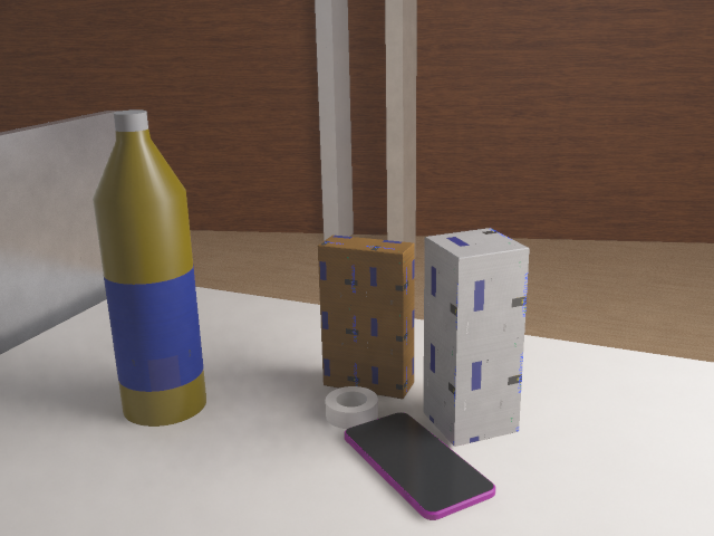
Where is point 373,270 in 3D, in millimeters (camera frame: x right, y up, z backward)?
(17, -3, -780)

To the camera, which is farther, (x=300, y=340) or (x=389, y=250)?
(x=300, y=340)

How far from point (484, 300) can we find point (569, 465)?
0.560 ft

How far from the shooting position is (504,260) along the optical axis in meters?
0.68

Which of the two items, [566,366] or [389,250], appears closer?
[389,250]

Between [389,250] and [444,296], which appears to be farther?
[389,250]

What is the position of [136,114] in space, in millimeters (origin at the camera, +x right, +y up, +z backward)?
(-204, 142, -703)

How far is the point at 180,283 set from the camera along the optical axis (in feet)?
2.44

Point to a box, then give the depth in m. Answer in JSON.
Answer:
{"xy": [474, 333], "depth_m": 0.696}

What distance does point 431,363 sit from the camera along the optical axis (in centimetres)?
75.3

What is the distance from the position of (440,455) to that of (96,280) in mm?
639

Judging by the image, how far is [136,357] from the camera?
75.2cm

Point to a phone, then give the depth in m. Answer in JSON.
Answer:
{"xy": [420, 466], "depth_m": 0.687}

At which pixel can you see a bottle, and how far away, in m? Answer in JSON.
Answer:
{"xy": [148, 279], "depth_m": 0.725}

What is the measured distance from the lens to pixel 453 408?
71.8 cm

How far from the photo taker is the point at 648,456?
0.71 metres

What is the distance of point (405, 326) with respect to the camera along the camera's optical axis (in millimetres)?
796

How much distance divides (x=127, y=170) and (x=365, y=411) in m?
0.33

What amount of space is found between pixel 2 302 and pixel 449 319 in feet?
1.96

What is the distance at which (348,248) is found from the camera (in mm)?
783
